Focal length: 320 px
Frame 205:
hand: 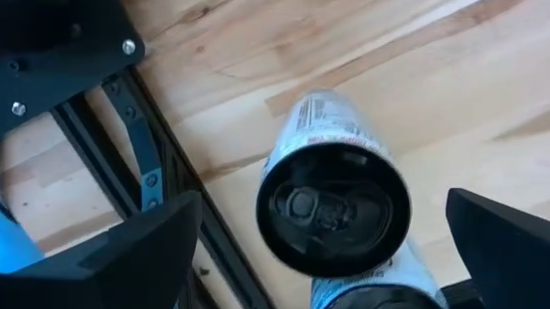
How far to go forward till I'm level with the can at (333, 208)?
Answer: Looks like 0.6 centimeters.
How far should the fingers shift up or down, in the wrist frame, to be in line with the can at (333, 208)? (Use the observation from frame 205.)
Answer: 0.4 centimeters down in the tool frame.
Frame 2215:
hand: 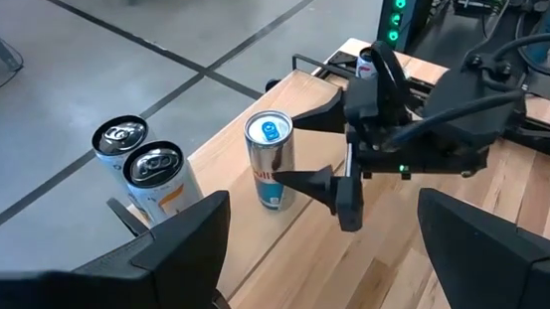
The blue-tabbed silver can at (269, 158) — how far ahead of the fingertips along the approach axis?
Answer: I'd say 22.0 centimeters.
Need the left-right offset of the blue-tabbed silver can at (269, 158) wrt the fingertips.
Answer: Maybe 3.7 centimeters left.
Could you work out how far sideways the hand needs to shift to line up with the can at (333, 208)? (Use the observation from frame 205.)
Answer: Roughly 0.4 centimeters right for the can at (333, 208).
